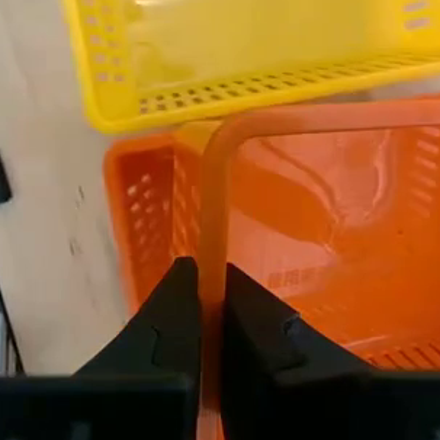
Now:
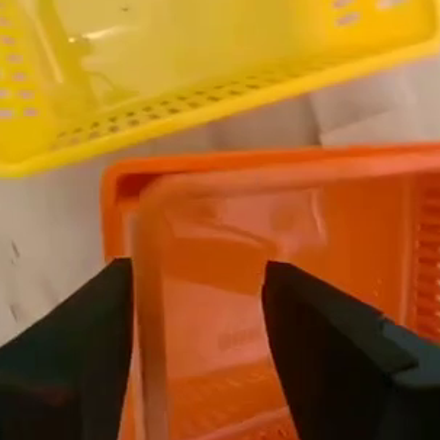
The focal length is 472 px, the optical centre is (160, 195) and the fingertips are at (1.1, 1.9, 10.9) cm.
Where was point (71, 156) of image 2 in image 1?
[150, 122]
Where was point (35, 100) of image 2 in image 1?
[123, 68]
